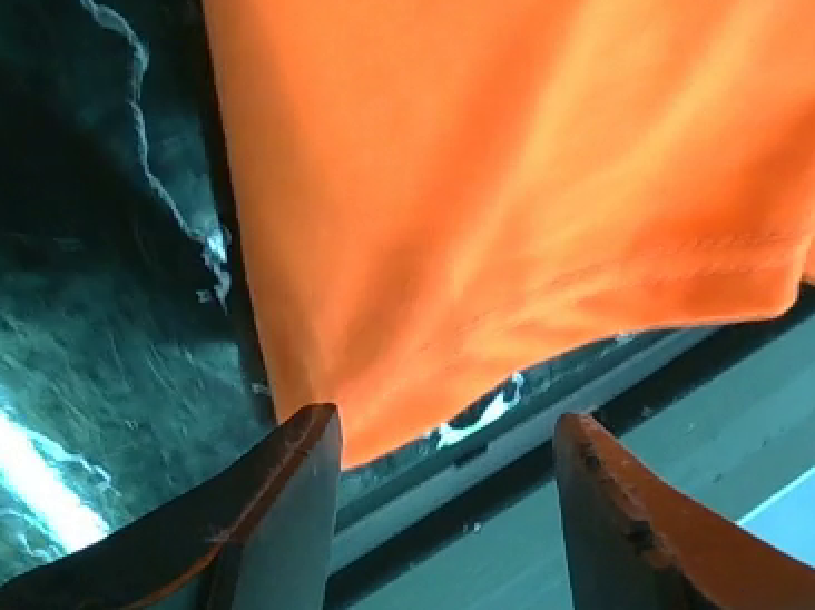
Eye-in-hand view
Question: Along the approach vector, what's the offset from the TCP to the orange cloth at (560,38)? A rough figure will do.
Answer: approx. 4 cm

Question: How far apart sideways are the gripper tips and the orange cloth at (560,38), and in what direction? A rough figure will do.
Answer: right: 2 cm

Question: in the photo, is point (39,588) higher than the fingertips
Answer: no

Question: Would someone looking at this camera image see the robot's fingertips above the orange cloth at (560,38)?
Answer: no

